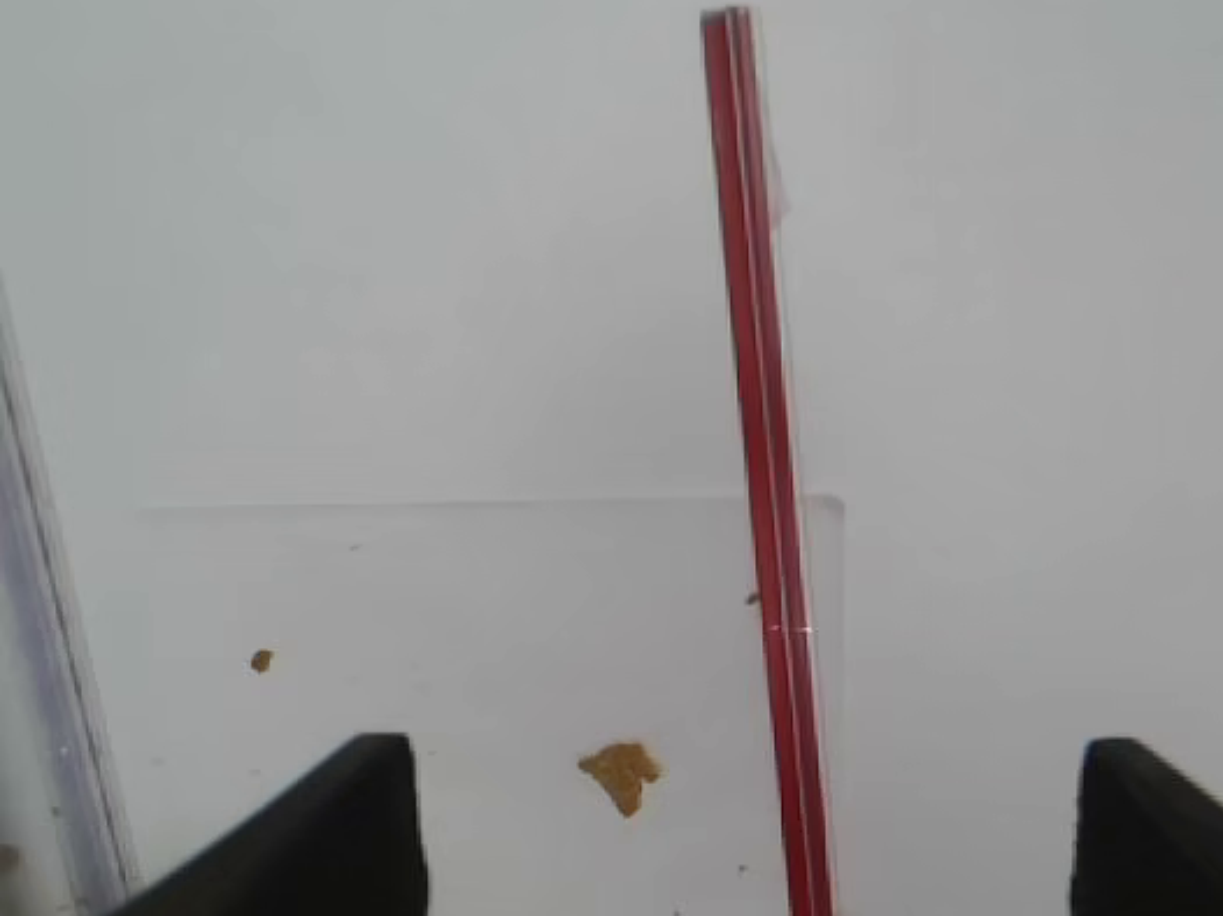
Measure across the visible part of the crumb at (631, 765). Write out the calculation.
Physical span ≈ 1.3 cm
Opposite edges: (605, 789), (646, 752)
Span in pixels = sqrt((646 - 605)^2 + (789 - 752)^2) = 55 px
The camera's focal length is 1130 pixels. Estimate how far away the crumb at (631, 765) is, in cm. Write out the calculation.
Distance = focal length * physical span / span in pixels = 1130 * 1.3 / 55 = 26.7 cm
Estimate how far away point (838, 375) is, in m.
0.250
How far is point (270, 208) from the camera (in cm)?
23.5
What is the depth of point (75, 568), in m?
0.249
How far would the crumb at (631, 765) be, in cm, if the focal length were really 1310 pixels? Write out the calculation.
Distance = focal length * physical span / span in pixels = 1310 * 1.3 / 55 = 31.0 cm
